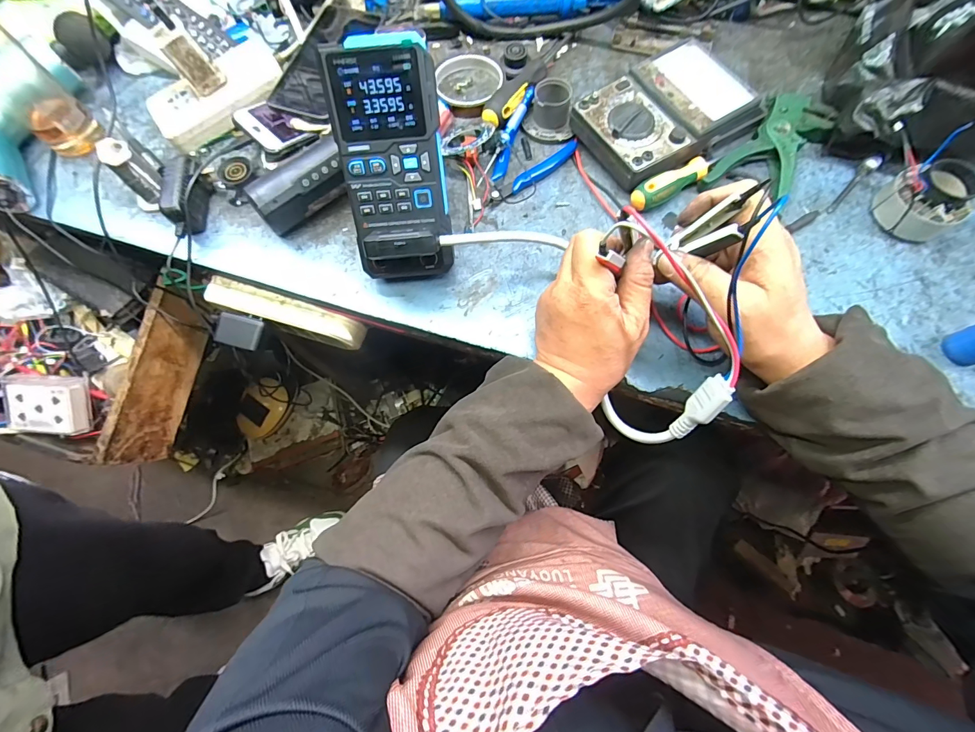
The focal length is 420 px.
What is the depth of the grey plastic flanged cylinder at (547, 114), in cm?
46.5
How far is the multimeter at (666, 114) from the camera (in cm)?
44.3
